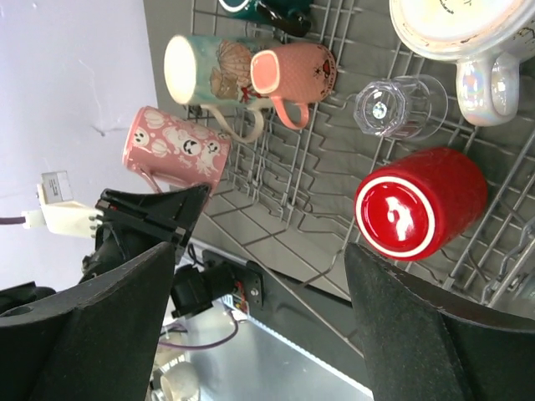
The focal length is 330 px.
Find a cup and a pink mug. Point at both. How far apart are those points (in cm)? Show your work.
Cup: pixel (416, 202), depth: about 25.2 cm
Pink mug: pixel (296, 73), depth: about 34.7 cm
Difference in the image plane: about 16.2 cm
Depth difference = 34.7 - 25.2 = 9.5 cm
Distance = sqrt(difference in the image plane^2 + depth difference^2) = sqrt(16.2^2 + 9.5^2) = 18.8 cm
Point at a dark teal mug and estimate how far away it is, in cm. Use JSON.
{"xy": [287, 16], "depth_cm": 36.9}
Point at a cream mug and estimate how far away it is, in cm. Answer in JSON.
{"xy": [486, 37], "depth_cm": 17.8}
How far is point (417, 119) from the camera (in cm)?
27.7
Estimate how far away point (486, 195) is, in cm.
28.8
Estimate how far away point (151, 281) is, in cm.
11.6
